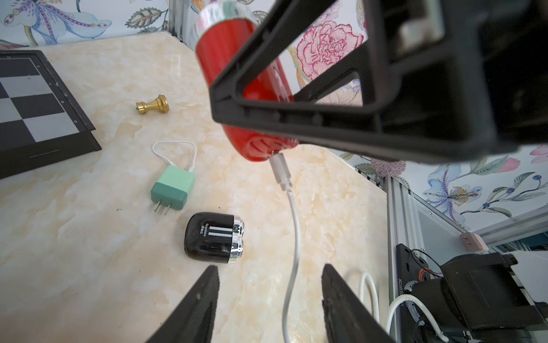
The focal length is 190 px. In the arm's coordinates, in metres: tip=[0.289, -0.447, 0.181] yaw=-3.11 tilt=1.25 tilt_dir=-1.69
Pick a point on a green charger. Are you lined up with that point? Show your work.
Green charger: pixel (172, 188)
Where the gripper would land if lowered straight down: (210, 320)
Error right in the image: about -0.080 m
Error up in the image: about 0.124 m
Image right, in the arm's axes = (cos(yaw), sin(yaw)) = (cos(-3.11), sin(-3.11)) = (-1.000, -0.032)
Image up, in the arm's axes = (-sin(yaw), cos(yaw)) = (0.032, -1.000)
Move = error right * image right + error up * image up = -0.080 * (-1.000, -0.032) + 0.124 * (0.032, -1.000) = (0.084, -0.121) m
Goal = tip + move = (0.289, -0.447) + (0.084, -0.121) = (0.373, -0.568) m
Length of the move = sqrt(0.084^2 + (-0.121)^2) = 0.147 m
Lined up (within 0.02 m)? 0.147 >= 0.02, so no
